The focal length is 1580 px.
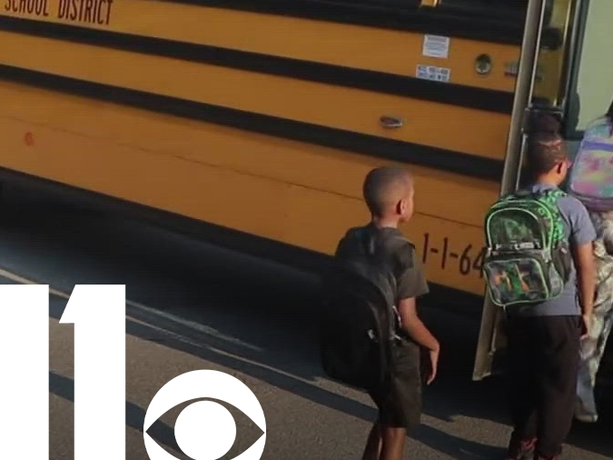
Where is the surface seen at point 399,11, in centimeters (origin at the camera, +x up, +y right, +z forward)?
(98, 42, 706)

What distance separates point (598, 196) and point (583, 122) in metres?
0.61

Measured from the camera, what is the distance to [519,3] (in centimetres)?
662

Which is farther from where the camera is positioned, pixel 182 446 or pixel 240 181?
pixel 240 181

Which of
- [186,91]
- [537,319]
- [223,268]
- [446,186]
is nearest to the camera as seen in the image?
[537,319]

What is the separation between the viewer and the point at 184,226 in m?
8.30

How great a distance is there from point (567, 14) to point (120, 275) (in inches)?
159

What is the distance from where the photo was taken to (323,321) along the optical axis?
16.5 ft

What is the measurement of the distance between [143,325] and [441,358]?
61.3 inches

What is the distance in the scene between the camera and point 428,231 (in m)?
6.96

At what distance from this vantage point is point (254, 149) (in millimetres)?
7824

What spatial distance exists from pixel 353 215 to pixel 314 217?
0.94 feet

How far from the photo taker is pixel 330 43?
291 inches

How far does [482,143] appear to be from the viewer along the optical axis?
6.71 m

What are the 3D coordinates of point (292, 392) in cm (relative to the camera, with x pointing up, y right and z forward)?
(-72, -6, 715)

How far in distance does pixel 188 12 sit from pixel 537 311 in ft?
10.5

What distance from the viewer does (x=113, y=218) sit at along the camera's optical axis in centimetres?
1153

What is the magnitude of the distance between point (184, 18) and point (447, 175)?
6.56ft

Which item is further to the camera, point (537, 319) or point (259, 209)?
point (259, 209)

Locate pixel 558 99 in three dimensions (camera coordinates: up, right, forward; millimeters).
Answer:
(533, 1031, 6418)

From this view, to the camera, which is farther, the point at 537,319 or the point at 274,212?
the point at 274,212

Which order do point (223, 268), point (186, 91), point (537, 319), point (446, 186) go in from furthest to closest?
point (223, 268), point (186, 91), point (446, 186), point (537, 319)

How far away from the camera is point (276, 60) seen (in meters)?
7.65
